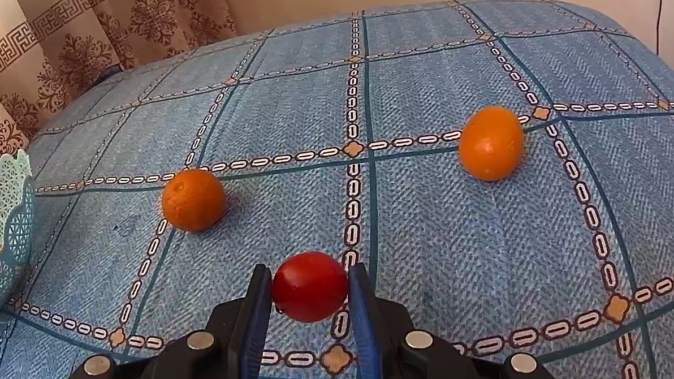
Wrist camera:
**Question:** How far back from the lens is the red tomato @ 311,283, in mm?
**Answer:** The red tomato @ 311,283 sits about 114 mm away.

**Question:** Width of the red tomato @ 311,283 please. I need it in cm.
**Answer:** That'd be about 2.5 cm.

